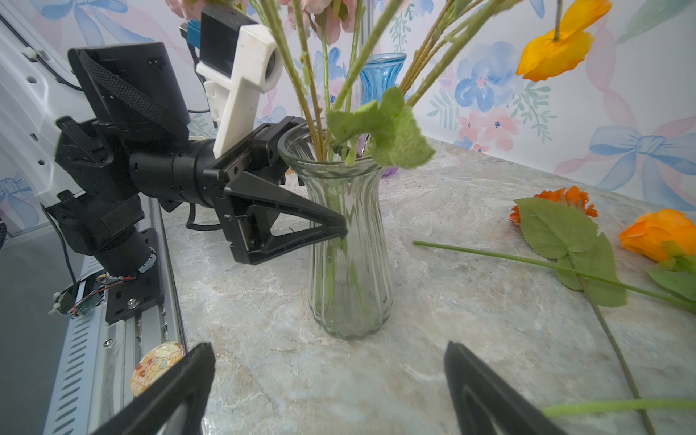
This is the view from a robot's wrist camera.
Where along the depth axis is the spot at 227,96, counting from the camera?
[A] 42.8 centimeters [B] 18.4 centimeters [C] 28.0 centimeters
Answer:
B
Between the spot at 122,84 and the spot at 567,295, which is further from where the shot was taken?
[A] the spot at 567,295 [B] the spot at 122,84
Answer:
A
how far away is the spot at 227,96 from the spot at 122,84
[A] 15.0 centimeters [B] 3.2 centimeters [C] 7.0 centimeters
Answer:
C
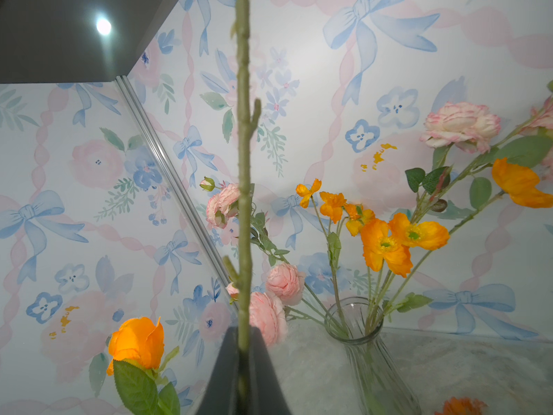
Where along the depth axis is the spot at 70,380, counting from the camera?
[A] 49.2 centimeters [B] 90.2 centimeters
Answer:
A
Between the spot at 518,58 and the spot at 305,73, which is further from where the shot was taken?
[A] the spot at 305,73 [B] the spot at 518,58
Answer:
A
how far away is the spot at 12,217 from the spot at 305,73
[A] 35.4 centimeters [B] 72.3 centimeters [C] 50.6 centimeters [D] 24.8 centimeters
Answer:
B
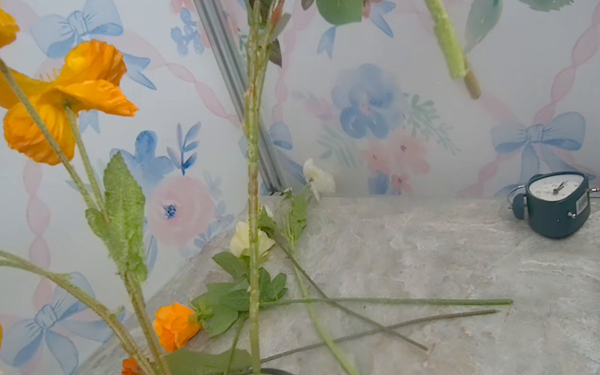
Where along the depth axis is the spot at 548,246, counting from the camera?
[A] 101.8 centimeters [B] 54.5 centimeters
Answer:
B
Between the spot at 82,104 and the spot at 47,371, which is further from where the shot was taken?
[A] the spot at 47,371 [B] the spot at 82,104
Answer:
A
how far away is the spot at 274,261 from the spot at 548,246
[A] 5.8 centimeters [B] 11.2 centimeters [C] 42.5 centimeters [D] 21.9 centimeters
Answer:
C
